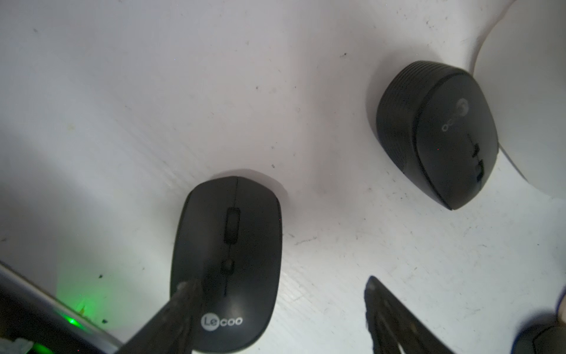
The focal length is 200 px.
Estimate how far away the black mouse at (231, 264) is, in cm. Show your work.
Physical span: about 5.7 cm
Edge pixels: (172, 258), (279, 270)
Span in pixels = sqrt((279 - 172)^2 + (270 - 258)^2) = 108 px
Depth = focal length * physical span / span in pixels = 200 * 5.7 / 108 = 10.6 cm
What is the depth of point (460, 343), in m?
0.17
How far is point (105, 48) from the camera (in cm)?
10.5
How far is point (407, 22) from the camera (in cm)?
12.8
